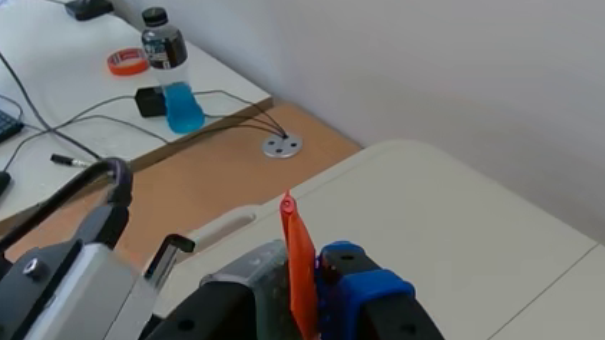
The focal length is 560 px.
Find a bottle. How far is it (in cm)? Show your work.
Pixel: (164, 40)
Edge pixels: (152, 7), (192, 131)
Size in the image = √((192 - 152)² + (131 - 7)²) = 130 px
Actual size ≈ 22.8 cm
Distance from the camera = focal length × actual size / size in the image = 560 × 22.8 / 130 = 98.2 cm
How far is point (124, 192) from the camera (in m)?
0.215
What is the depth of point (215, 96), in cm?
114.8
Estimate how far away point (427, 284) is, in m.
0.524
